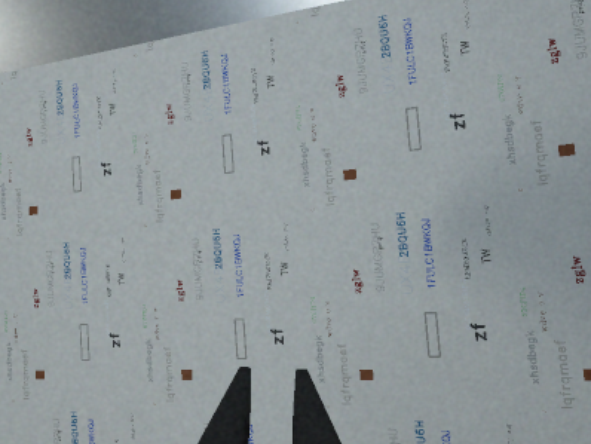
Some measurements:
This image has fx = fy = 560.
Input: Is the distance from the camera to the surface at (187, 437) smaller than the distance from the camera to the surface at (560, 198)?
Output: Nope.
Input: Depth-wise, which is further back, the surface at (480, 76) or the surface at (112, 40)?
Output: The surface at (112, 40).
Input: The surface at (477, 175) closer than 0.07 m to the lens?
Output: Nope.
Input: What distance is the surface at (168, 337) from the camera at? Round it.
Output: 0.19 m.
